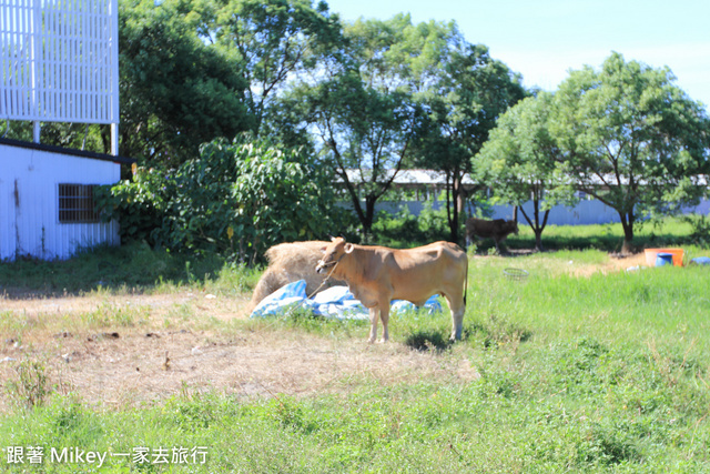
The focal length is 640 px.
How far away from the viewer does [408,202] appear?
31359mm

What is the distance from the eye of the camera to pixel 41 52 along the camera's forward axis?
1541 centimetres

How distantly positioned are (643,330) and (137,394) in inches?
238

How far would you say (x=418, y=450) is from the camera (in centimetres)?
446

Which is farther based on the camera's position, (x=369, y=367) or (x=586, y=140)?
(x=586, y=140)

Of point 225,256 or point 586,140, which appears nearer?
point 225,256

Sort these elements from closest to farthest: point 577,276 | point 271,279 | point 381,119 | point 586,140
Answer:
point 271,279 → point 577,276 → point 586,140 → point 381,119

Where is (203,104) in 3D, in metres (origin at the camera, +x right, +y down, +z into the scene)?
(-4.45, -3.88, 18.89)

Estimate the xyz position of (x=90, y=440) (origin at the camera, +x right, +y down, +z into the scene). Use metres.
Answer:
(-1.88, 1.45, 4.58)

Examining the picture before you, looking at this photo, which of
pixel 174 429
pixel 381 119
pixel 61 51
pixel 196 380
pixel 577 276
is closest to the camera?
pixel 174 429

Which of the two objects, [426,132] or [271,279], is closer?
[271,279]

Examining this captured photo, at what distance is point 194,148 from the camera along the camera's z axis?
20.2 metres

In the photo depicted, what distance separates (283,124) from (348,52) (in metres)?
3.86

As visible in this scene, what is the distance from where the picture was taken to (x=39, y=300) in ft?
34.5

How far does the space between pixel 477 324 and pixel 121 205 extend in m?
10.4

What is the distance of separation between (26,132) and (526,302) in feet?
61.4

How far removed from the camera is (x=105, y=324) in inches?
334

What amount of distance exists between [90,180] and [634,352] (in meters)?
13.0

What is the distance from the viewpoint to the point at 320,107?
22.7 metres

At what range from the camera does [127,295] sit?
11070 mm

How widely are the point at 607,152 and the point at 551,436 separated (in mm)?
16414

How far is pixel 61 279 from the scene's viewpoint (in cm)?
1248

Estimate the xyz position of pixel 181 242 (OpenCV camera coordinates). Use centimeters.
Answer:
(-396, 13, 1467)
